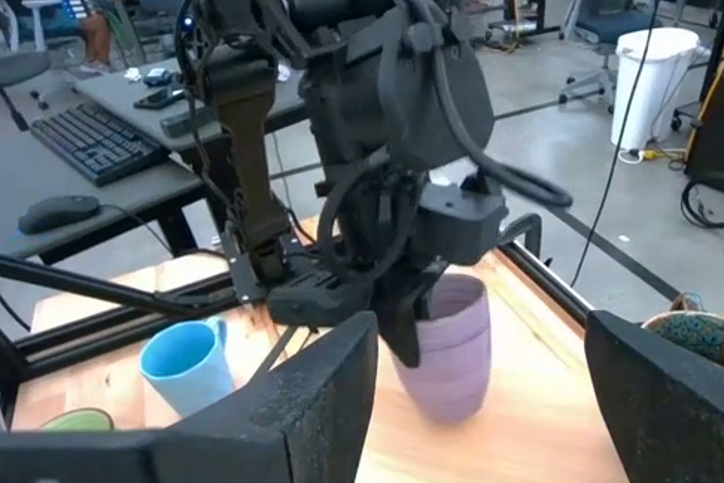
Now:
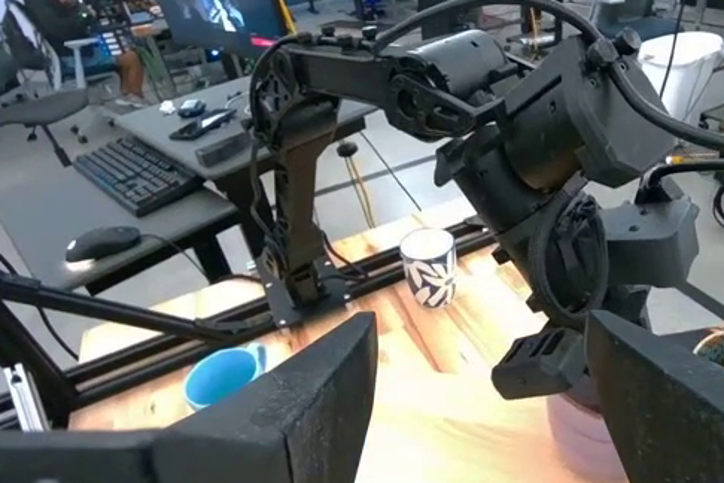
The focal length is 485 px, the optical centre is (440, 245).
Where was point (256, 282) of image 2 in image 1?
[220, 257]
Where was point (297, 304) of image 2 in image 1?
[261, 280]
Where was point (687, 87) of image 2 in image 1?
[661, 82]
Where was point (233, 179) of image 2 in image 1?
[199, 152]
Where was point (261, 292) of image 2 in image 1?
[225, 268]
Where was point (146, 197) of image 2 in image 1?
[107, 166]
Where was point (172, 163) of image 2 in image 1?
[136, 132]
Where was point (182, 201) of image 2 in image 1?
[145, 173]
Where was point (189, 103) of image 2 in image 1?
[156, 72]
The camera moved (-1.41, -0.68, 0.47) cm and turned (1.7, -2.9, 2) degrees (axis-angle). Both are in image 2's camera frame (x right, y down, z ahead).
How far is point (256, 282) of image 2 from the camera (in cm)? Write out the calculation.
Match in image 1: (220, 257)
Lens distortion: small
Corrected for the turn = (220, 257) rotated by (-1.7, 2.9, -2) degrees = (249, 278)
Disparity in x = 249 - 256 = -7 px, too small to triangulate
Depth by eye: about 87.5 cm
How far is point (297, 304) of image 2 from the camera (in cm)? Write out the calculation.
Match in image 1: (261, 280)
Lens distortion: small
Corrected for the turn = (261, 280) rotated by (-1.7, 2.9, -2) degrees = (290, 299)
Disparity in x = 290 - 297 = -7 px, too small to triangulate
Depth by eye: about 77.5 cm
